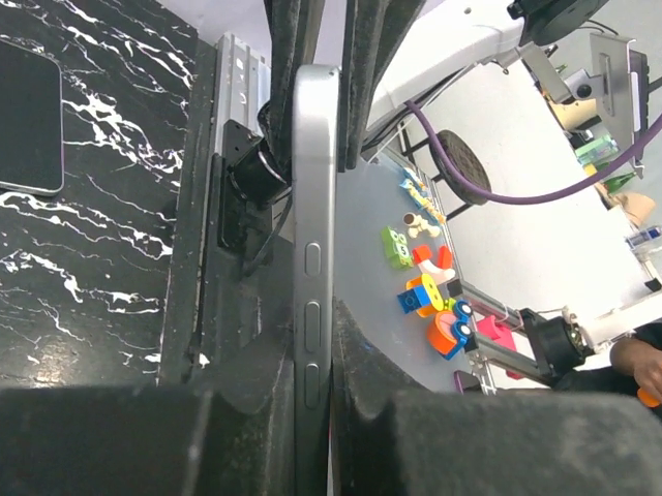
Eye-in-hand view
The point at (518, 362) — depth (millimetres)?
874 millimetres.
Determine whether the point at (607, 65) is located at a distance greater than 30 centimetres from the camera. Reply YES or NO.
YES.
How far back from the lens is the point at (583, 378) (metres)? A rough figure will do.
0.93 metres.
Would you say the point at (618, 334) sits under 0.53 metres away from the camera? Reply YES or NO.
NO.
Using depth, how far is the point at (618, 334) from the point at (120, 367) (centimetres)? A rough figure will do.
96 centimetres.
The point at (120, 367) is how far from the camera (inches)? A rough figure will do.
13 inches.
